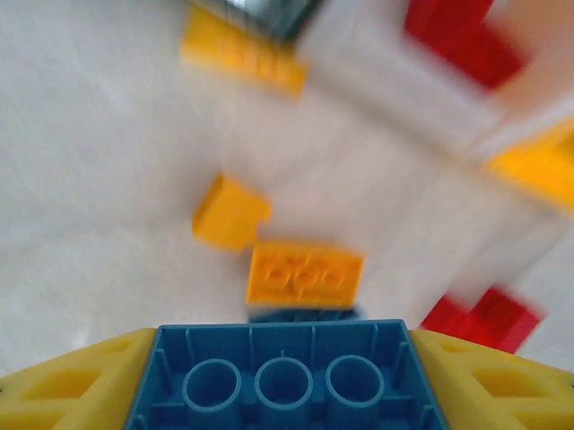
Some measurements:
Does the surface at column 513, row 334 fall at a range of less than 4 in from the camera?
No
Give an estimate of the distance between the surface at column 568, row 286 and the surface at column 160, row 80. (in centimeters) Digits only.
33.2
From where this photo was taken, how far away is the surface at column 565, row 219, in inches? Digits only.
10.2
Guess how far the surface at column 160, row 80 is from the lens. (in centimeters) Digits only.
16.8
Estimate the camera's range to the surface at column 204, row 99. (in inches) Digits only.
6.9
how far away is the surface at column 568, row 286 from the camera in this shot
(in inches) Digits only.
11.0
